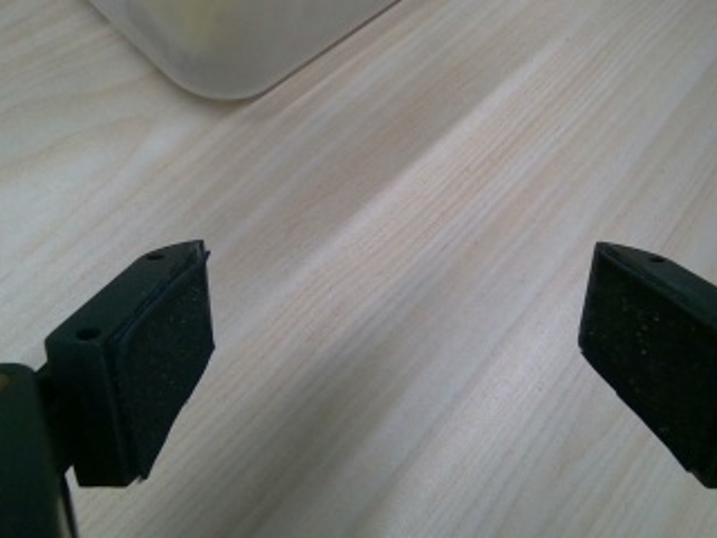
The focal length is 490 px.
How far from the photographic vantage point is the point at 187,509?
0.402 ft

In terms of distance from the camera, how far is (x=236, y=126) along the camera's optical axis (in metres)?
0.162

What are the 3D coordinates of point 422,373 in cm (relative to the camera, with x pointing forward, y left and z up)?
(14.7, -1.9, -3.2)

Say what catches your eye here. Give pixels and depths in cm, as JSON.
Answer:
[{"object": "container", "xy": [236, 43], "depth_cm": 13.4}]

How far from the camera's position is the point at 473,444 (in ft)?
0.470

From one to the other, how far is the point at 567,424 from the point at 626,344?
0.076 meters

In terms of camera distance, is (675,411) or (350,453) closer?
(675,411)

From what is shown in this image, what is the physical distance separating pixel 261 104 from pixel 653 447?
0.172m

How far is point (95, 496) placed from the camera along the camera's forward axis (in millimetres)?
119

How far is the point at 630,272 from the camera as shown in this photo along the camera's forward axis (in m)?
0.085

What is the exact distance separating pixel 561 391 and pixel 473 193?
7.3cm

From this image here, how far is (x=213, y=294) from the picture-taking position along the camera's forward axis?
14.2 cm

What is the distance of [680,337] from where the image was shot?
0.245 ft

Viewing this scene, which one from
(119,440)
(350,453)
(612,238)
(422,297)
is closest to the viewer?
(119,440)

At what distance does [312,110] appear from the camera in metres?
0.170

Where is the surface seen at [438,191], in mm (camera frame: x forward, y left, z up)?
(170, -28, 27)

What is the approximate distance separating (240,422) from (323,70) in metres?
0.124

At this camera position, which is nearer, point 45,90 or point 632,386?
point 632,386
